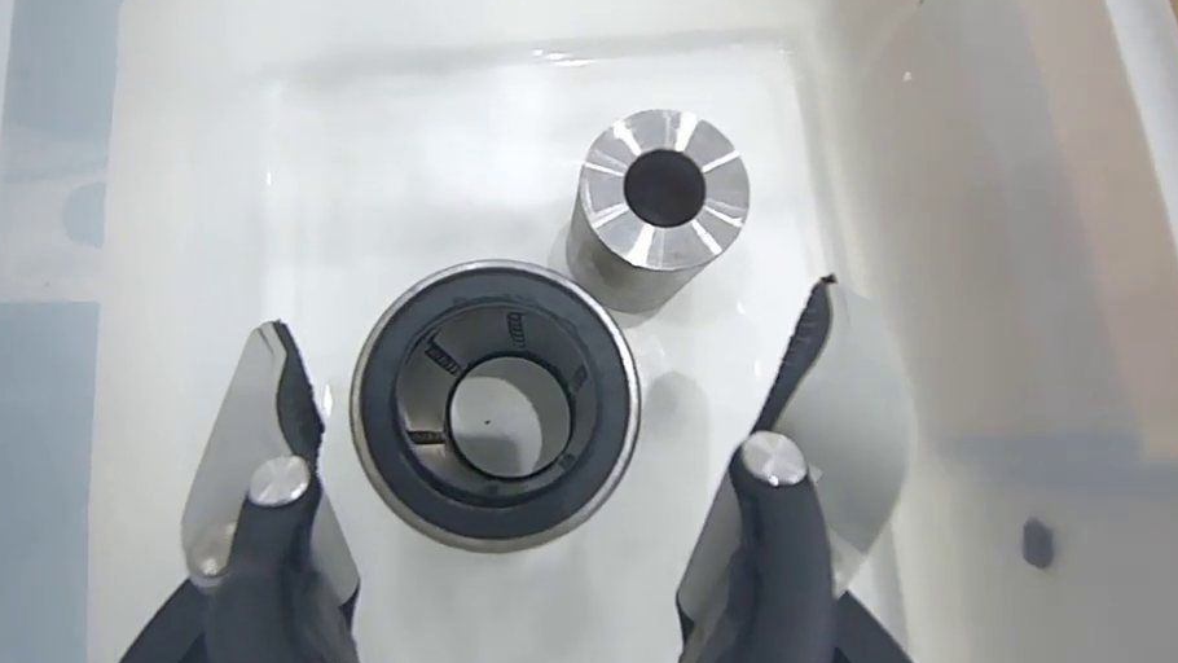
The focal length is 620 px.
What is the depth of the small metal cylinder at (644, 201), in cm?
13.7
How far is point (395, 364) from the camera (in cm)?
11.0
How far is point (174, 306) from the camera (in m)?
0.159
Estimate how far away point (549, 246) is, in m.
0.184
